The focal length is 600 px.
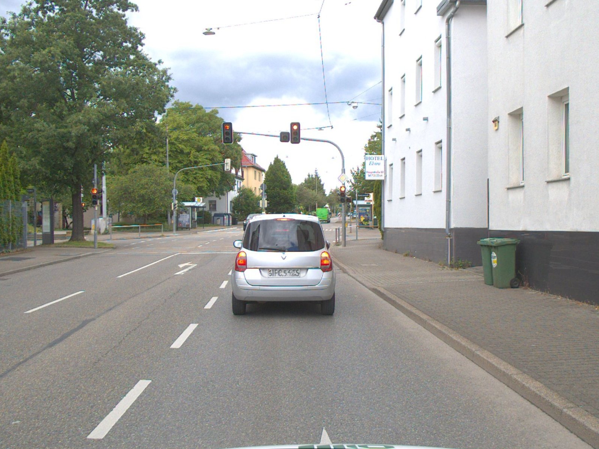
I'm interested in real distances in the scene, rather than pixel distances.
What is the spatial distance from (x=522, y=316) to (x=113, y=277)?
11.4 meters

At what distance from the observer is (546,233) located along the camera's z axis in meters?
10.9

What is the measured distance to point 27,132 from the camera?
102ft

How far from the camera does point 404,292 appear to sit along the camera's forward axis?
455 inches

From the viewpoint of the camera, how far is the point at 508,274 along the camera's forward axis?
11.8m

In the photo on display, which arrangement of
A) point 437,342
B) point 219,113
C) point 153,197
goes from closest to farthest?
point 437,342 < point 153,197 < point 219,113

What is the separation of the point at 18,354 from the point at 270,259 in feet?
11.9

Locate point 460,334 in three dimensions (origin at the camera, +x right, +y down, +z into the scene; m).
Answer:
(1.99, 1.29, 7.43)

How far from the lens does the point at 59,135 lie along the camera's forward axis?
1182 inches

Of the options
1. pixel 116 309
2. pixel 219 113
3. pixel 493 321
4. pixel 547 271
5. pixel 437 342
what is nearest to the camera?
pixel 437 342

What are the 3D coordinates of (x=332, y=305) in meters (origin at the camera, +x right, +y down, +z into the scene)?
(0.52, 1.21, 9.38)

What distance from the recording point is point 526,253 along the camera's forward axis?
39.1ft

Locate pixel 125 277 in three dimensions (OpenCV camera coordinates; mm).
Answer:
(-4616, 1339, 16212)

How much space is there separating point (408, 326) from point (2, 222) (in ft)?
69.3

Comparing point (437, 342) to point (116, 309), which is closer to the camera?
point (437, 342)

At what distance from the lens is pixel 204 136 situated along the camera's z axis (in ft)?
251

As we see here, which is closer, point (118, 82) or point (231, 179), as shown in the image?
point (118, 82)

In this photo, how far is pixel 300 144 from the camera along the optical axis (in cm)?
3102

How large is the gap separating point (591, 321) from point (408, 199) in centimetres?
1398

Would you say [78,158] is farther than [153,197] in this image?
No

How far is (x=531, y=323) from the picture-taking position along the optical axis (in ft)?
26.1

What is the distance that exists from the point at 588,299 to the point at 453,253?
7.20 m

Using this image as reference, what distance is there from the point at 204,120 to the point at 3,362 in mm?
71980
